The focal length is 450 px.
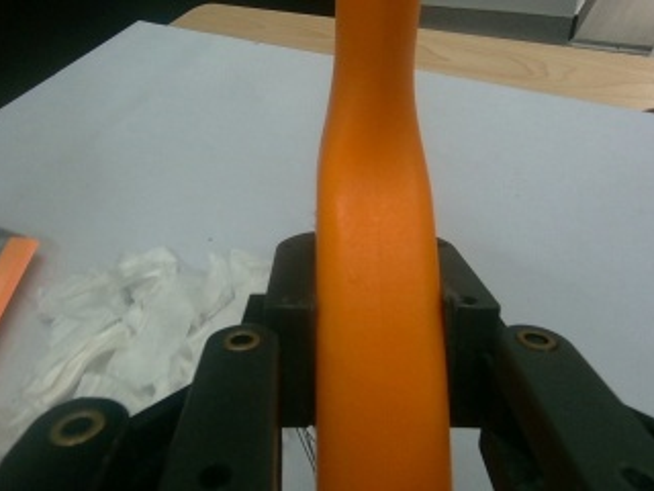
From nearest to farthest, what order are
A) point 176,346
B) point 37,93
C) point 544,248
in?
point 176,346 → point 544,248 → point 37,93

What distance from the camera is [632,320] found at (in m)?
0.195

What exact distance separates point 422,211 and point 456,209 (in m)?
0.177

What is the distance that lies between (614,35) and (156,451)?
1800 mm

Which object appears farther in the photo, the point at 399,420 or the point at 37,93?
the point at 37,93

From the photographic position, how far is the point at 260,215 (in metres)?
0.280

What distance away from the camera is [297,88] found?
1.204 ft

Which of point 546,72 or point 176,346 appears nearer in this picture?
point 176,346

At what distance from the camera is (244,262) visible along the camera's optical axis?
213mm

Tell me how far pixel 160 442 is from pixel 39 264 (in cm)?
27.7

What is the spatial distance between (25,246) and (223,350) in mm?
270

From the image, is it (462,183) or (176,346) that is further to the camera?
(462,183)

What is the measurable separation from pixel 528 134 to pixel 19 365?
329mm

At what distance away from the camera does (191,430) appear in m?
0.053

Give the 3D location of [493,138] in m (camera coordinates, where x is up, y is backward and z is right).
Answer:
(0.069, -0.286, 0.107)

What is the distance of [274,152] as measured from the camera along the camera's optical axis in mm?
319

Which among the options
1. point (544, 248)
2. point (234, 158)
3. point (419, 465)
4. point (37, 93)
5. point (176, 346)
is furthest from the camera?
point (37, 93)

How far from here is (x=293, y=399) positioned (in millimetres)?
79

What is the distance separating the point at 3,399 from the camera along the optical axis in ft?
0.743

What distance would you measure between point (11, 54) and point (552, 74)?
0.533m

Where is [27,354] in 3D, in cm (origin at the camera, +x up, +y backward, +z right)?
(-6.0, -24.2, -16.6)

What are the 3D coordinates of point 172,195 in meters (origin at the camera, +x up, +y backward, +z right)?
(0.035, -0.307, -0.107)

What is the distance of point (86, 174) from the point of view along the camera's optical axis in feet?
1.120
